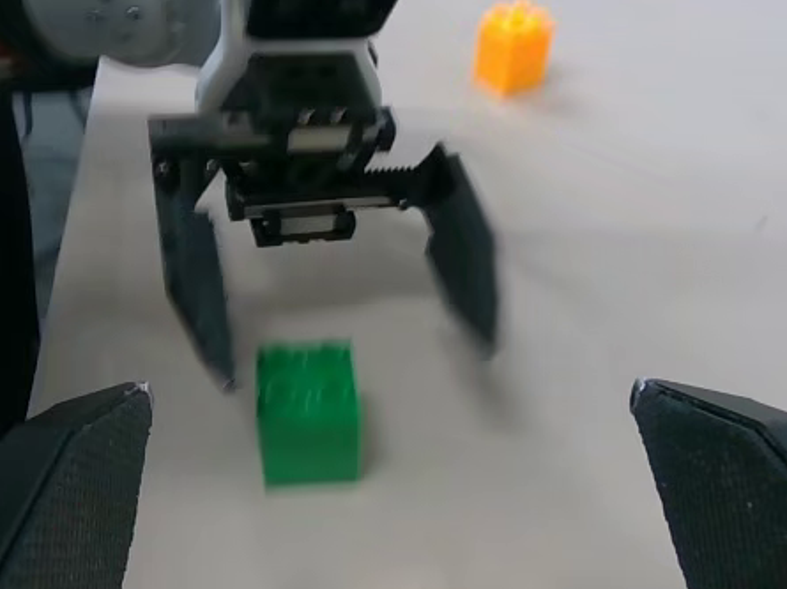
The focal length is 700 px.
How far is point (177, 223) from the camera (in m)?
0.215
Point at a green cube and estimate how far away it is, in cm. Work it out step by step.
Location: (306, 384)
Edge pixels: (304, 346), (312, 482)
Apparent size = sqrt((312 - 304)**2 + (482 - 346)**2) = 136 px
Physical size ~ 4.3 cm
Distance from the camera = focal length * physical size / apparent size = 700 * 4.3 / 136 = 22.1 cm
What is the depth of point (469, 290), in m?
0.230
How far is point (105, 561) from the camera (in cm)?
8.1
